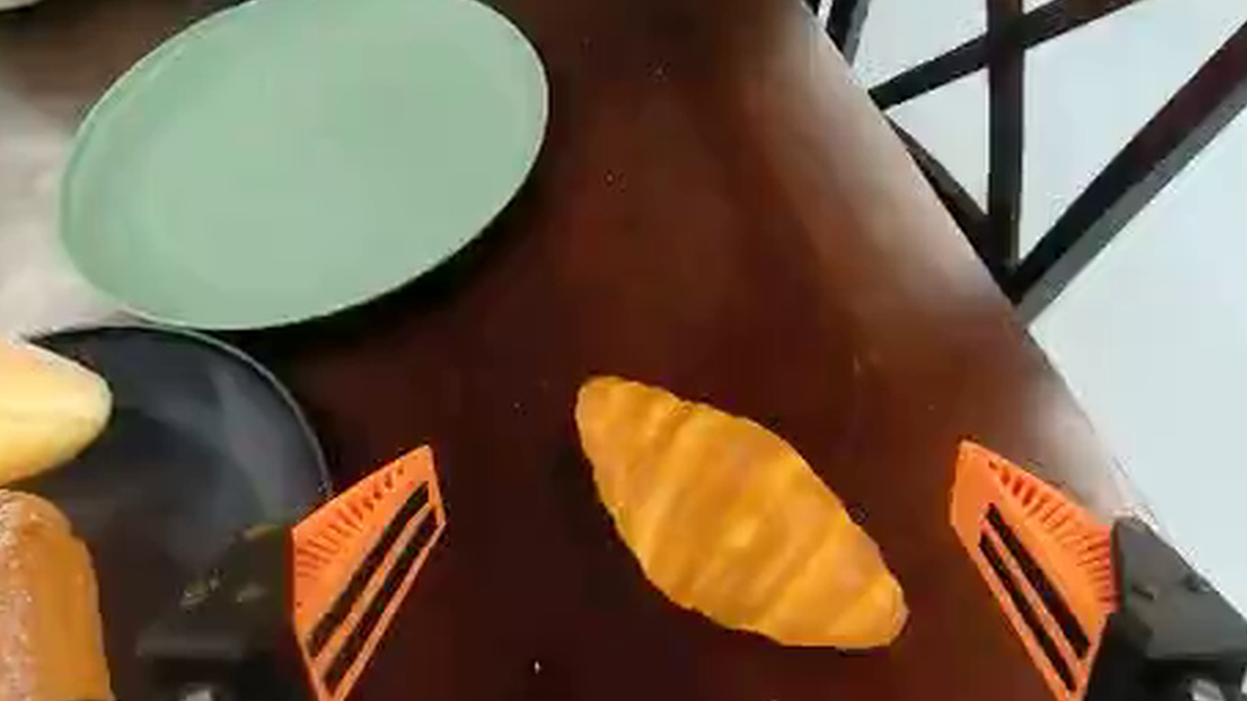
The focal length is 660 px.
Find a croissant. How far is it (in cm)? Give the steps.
Pixel: (734, 526)
Endpoints: (588, 381), (854, 647)
Size in pixels = √((854 - 588)² + (647 - 381)²) = 376 px
Actual size ≈ 13.4 cm
Depth = focal length × actual size / size in pixels = 660 × 13.4 / 376 = 23.5 cm
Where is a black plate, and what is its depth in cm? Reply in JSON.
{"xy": [210, 449], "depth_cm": 27.8}
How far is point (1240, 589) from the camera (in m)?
0.891
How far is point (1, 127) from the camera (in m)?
0.375
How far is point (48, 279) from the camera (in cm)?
32.2
